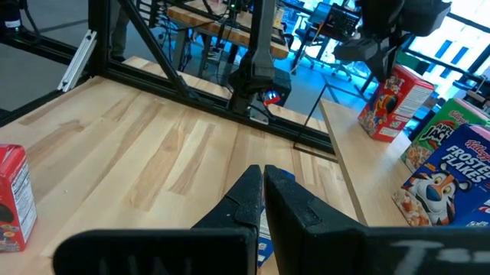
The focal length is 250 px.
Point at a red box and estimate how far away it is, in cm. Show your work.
Pixel: (402, 92)
Edge pixels: (376, 90), (410, 118)
Span in pixels = sqrt((410 - 376)^2 + (118 - 90)^2) = 44 px
Actual span ≈ 7.6 cm
Depth = focal length * actual span / span in pixels = 250 * 7.6 / 44 = 43.2 cm
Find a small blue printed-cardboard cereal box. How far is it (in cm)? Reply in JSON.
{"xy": [441, 198], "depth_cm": 25.9}
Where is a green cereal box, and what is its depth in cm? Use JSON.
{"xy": [458, 113], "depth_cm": 34.9}
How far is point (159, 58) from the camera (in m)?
0.580
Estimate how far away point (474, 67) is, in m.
3.764
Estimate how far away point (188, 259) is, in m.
0.036
